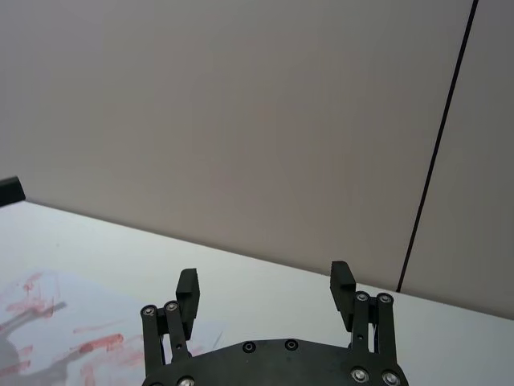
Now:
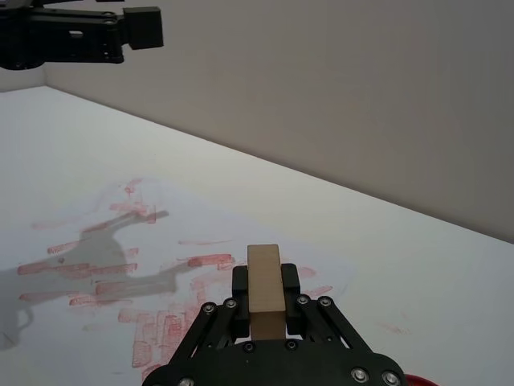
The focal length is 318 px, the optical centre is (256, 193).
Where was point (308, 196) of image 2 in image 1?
[195, 266]
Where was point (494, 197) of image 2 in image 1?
[330, 249]
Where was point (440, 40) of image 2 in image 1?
[266, 144]
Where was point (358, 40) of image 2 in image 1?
[213, 143]
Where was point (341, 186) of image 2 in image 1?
[224, 252]
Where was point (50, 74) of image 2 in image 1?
out of view
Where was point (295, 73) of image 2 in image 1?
[173, 166]
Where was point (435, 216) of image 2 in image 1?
[297, 267]
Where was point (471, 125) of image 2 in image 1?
[301, 200]
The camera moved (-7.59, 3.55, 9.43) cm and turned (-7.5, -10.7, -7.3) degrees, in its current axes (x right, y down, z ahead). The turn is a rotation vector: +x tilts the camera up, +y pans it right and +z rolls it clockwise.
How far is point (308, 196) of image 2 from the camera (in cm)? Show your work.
Match in image 1: (195, 266)
Lens distortion: small
Corrected for the turn = (195, 266) rotated by (7.5, 10.7, 7.3) degrees = (250, 218)
Shift in x = 250 − 308 = -58 px
Pixels from centre = 250 − 256 = -6 px
Depth = (focal length × move right − pixels from centre × move ahead) / shift = (318 × (-7.59) − (-6) × 9.43) / (-58) = (-2413.62 − (-56.58)) / (-58) = -2357.04 / (-58) = 40.6 cm
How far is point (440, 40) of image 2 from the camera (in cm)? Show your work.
Match in image 1: (266, 144)
Lens distortion: small
Corrected for the turn = (266, 144) rotated by (7.5, 10.7, 7.3) degrees = (337, 104)
Shift in x = 337 − 440 = -103 px
Pixels from centre = 337 − 256 = 81 px
Depth = (focal length × move right − pixels from centre × move ahead) / shift = (318 × (-7.59) − 81 × 9.43) / (-103) = (-2413.62 − 763.83) / (-103) = -3177.45 / (-103) = 30.8 cm
